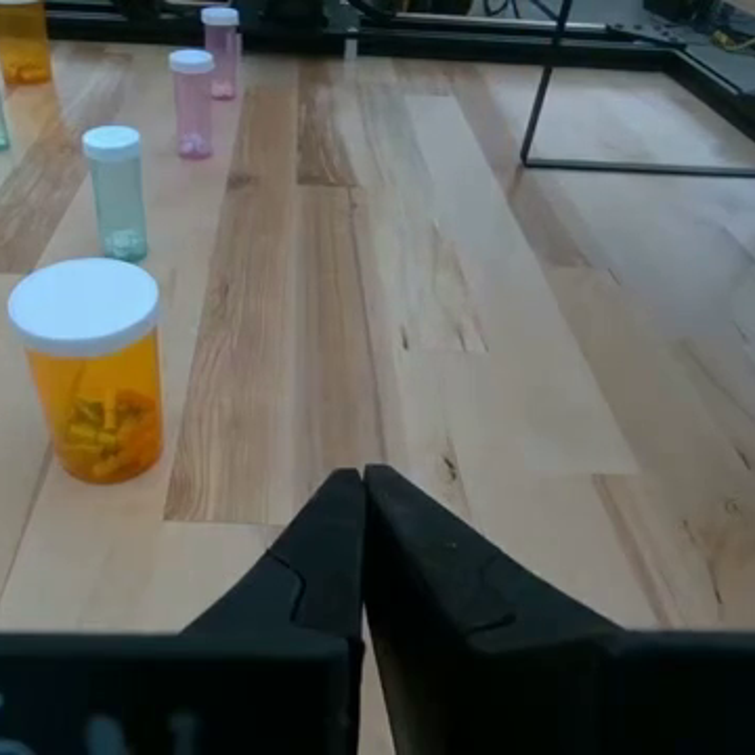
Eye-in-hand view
Does the small greenish bottle at x=110, y=139 appear somewhere other than left of the photo's centre?
No.
When rendering a z-buffer whose values increase with distance from the camera, which has the larger value, the white cap at x=87, y=303 or the small greenish bottle at x=110, y=139?
The small greenish bottle.
Want the small greenish bottle at x=110, y=139 farther from the image centre? Push it from which side, left or right?
Right.
